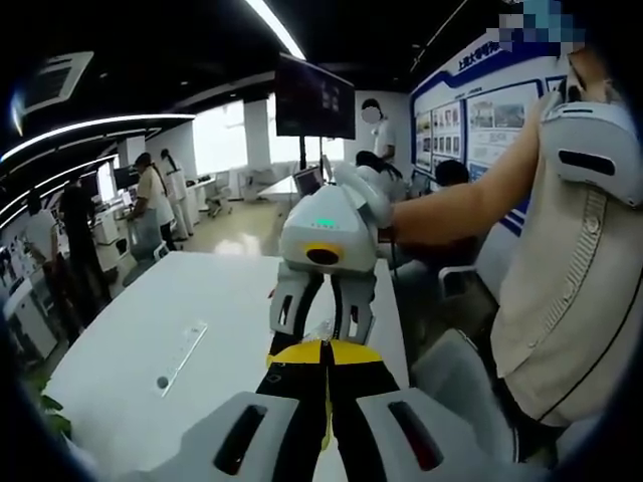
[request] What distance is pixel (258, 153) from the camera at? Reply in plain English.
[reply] The depth at pixel (258, 153) is 458 cm.
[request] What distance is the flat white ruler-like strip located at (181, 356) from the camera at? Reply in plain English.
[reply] The depth at the flat white ruler-like strip located at (181, 356) is 43 cm.
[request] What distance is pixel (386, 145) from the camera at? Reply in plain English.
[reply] The depth at pixel (386, 145) is 213 cm.
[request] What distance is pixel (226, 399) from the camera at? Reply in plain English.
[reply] The depth at pixel (226, 399) is 34 cm.
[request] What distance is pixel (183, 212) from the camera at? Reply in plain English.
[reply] The depth at pixel (183, 212) is 318 cm.
